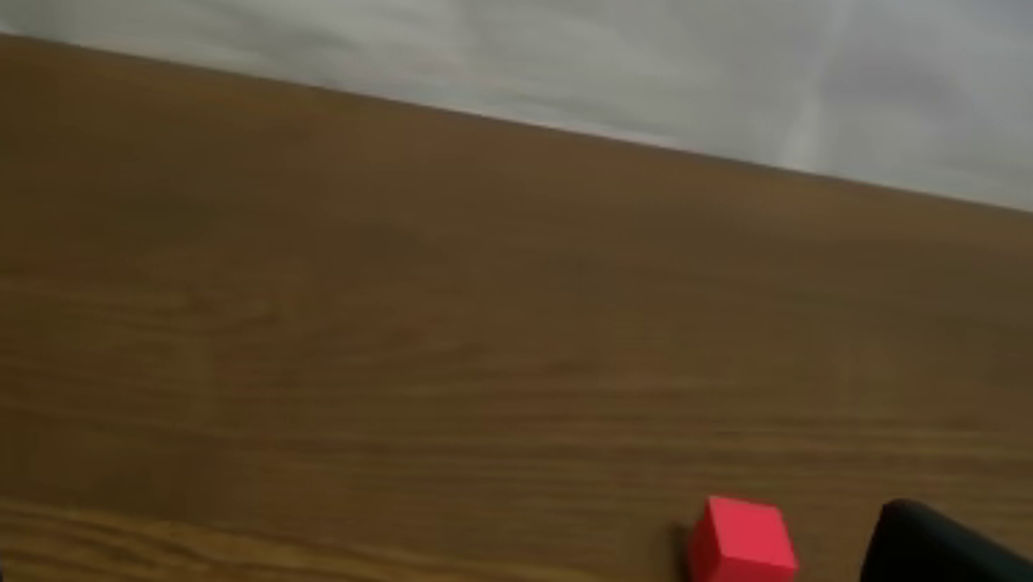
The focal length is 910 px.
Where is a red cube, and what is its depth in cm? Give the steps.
Location: (744, 558)
Edges: (689, 547), (795, 566)
Apparent size = √((795 - 689)² + (566 - 547)²) = 108 px
Real size ≈ 3.5 cm
Distance = focal length × real size / apparent size = 910 × 3.5 / 108 = 29.5 cm
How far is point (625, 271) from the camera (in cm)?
49.2
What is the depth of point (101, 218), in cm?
45.5
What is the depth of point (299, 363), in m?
0.38
